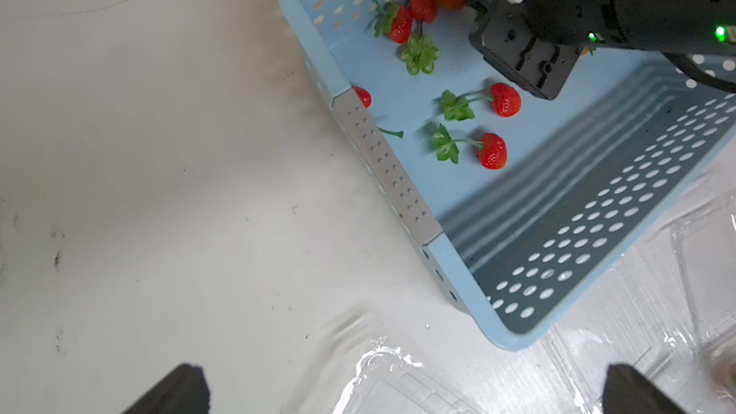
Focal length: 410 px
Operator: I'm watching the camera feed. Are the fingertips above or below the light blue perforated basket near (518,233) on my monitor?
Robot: The fingertips appear below the light blue perforated basket near (518,233) in the frame.
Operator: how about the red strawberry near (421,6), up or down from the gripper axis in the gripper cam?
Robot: Seen from the hand camera, aiming at the red strawberry near (421,6) calls for a shift up.
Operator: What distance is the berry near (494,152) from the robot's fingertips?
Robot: The distance separating the berry near (494,152) from the fingertips is 20.9 centimeters.
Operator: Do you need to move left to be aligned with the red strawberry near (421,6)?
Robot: no
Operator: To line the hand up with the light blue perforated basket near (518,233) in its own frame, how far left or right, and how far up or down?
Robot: The alignment correction needed for the light blue perforated basket near (518,233) in the gripper frame is 8.1 centimeters to the right and 9.2 centimeters down.
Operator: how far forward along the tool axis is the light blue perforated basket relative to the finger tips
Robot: The fingertips would draw level with the light blue perforated basket after a forward move of 17.4 centimeters.
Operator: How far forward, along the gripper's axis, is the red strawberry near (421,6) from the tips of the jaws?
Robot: Moving straight along its axis, the tool tip reaches the level of the red strawberry near (421,6) after 24.8 centimeters.
